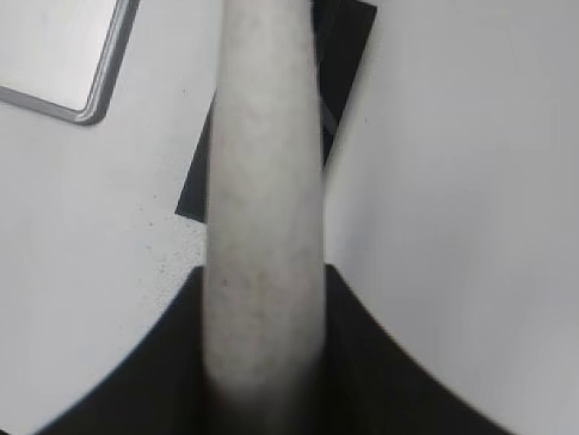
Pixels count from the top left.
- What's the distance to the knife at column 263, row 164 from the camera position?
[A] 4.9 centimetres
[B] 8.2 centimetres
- [B]
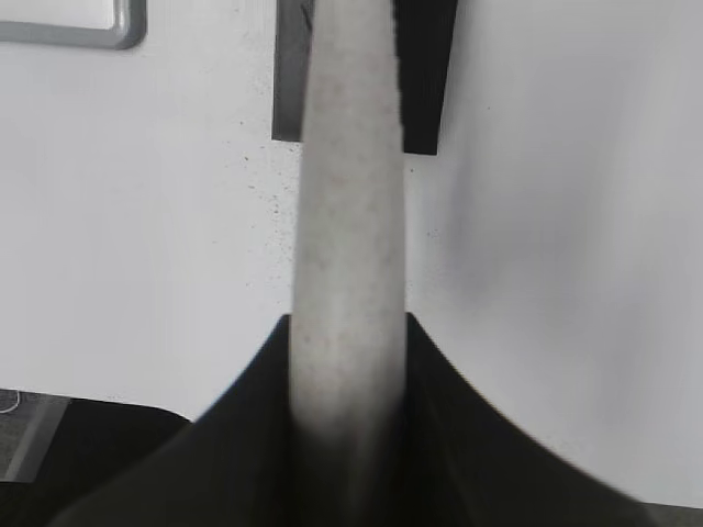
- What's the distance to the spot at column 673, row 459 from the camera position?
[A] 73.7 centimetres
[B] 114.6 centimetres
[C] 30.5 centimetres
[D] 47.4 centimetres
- [C]
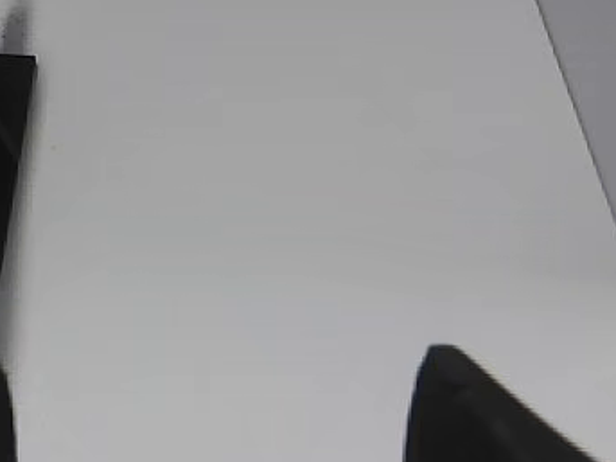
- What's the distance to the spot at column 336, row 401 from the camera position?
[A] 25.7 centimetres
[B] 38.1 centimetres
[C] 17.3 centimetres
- [B]
